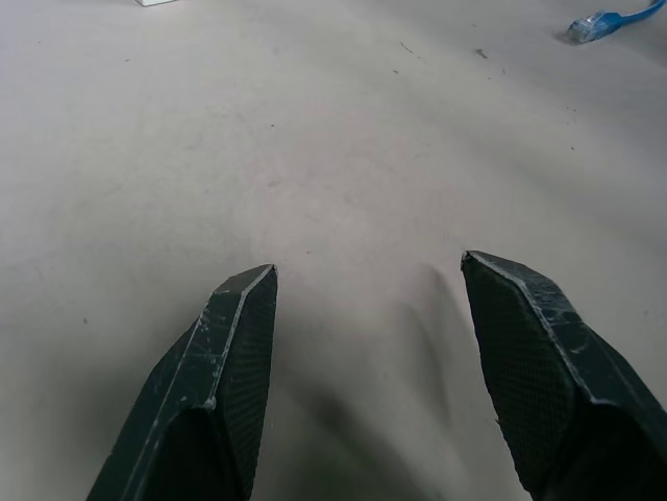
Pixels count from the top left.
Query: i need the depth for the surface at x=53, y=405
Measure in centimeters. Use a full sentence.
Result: The z-distance from the camera to the surface at x=53, y=405 is 8.6 cm.
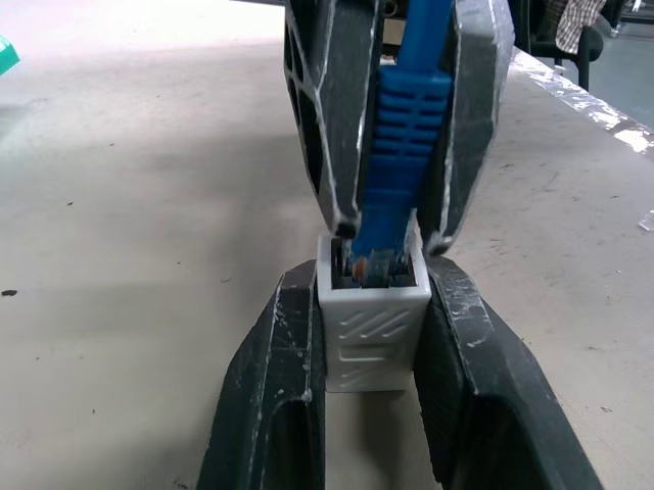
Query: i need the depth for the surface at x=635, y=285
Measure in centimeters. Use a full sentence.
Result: The z-distance from the camera to the surface at x=635, y=285 is 11.3 cm.
